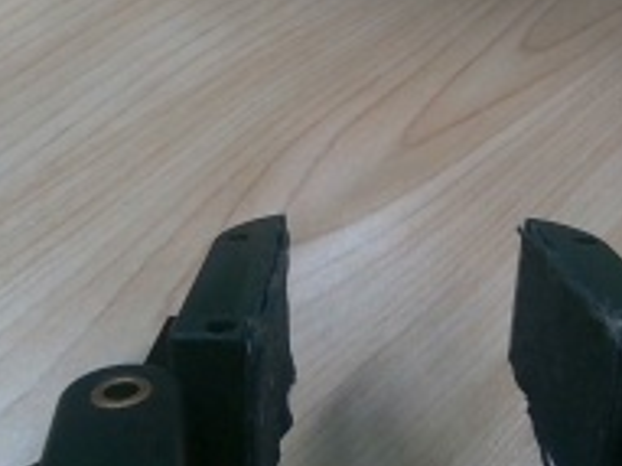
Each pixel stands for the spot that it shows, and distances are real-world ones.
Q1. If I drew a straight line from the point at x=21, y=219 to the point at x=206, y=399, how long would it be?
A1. 85 millimetres

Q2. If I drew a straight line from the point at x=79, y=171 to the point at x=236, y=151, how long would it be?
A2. 33 millimetres

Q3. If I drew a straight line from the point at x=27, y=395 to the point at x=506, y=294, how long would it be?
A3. 91 millimetres

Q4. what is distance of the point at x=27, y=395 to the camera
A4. 121 millimetres

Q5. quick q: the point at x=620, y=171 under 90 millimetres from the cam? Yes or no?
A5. no

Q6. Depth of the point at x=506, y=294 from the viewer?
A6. 140 millimetres

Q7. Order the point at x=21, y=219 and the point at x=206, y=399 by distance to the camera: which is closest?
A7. the point at x=206, y=399

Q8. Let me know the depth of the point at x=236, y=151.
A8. 157 millimetres

